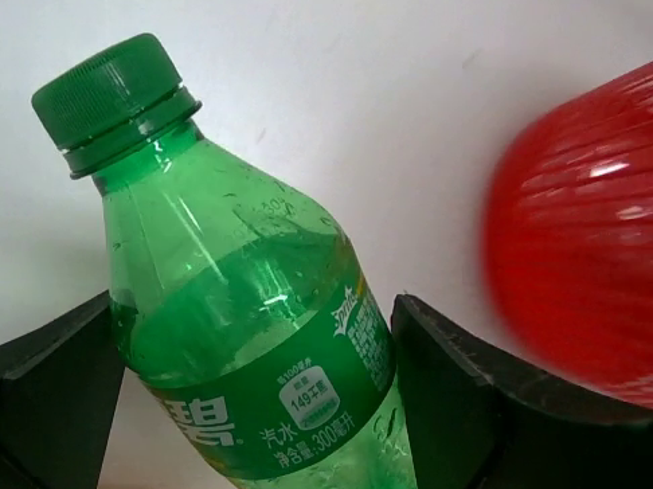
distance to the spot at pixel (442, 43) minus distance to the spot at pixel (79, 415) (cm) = 19.7
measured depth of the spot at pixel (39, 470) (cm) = 8.9
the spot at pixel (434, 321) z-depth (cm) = 12.1
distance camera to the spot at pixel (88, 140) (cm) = 10.1
